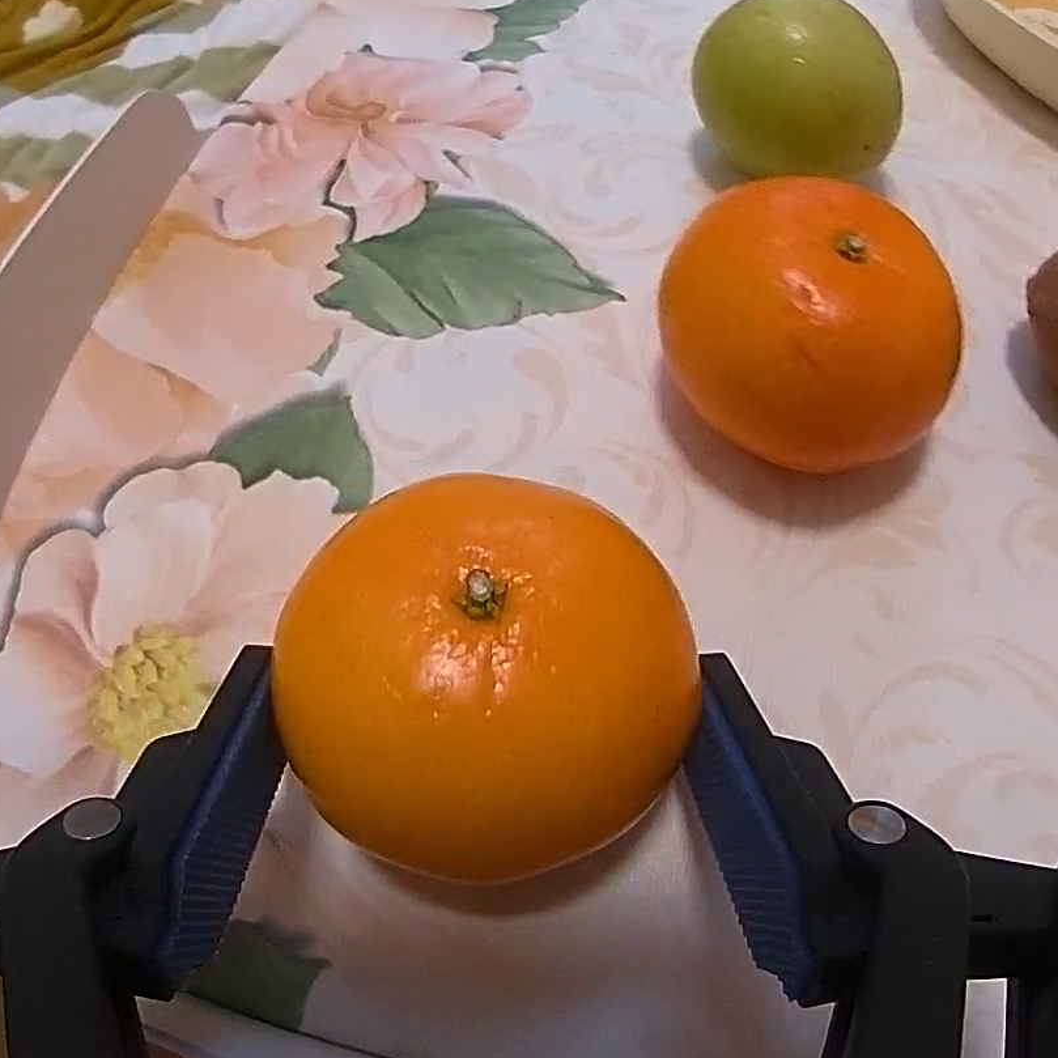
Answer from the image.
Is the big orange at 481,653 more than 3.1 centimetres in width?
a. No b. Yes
b.
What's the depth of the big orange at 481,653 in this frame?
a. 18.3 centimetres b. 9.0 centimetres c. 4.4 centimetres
b.
